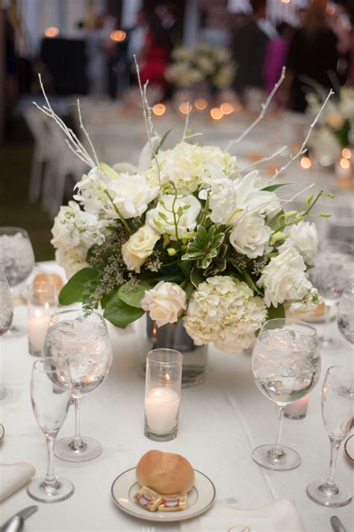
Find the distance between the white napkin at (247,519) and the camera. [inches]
The range from the camera to the white napkin at (247,519) is 54.5 inches.
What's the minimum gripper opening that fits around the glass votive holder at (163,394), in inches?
The glass votive holder at (163,394) measures 2.1 inches across.
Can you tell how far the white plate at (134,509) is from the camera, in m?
Looking through the camera, the white plate at (134,509) is about 1.385 metres away.
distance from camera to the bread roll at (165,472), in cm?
The range from the camera to the bread roll at (165,472) is 141.0 centimetres.
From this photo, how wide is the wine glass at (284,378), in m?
Measured across, the wine glass at (284,378) comes to 0.093 metres.
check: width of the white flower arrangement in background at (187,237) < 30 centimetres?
no
